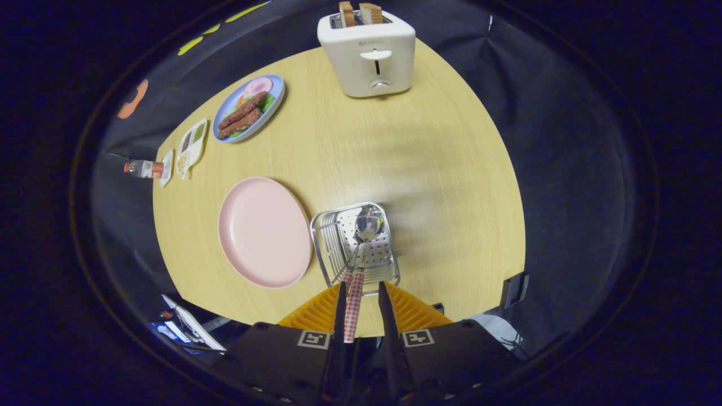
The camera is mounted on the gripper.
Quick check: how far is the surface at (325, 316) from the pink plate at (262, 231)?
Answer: approx 0.247 m
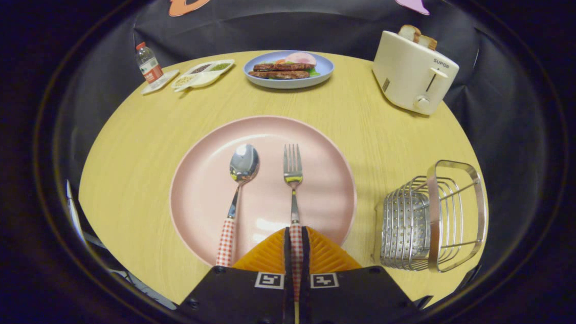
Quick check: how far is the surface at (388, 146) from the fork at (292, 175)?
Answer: approx 0.153 m
